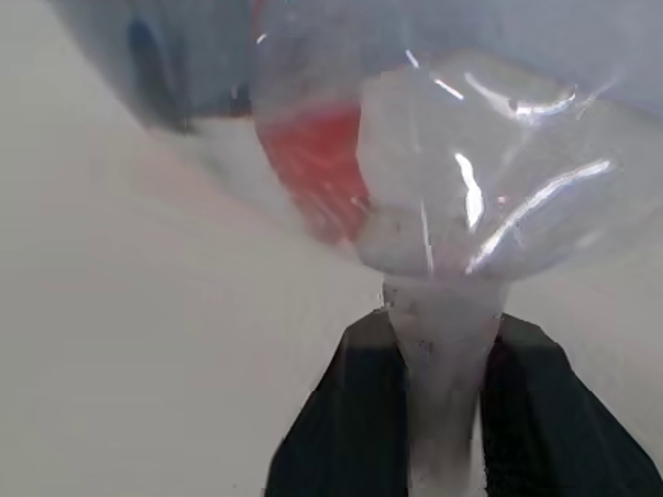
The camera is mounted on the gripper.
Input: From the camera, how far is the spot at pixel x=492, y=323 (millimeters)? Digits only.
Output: 78
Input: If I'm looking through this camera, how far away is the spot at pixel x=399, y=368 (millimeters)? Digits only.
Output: 70
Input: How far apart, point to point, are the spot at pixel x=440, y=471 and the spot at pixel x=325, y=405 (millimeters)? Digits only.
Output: 28
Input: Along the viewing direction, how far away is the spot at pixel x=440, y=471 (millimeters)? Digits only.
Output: 85
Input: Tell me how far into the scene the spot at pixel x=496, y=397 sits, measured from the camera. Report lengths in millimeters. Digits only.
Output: 73
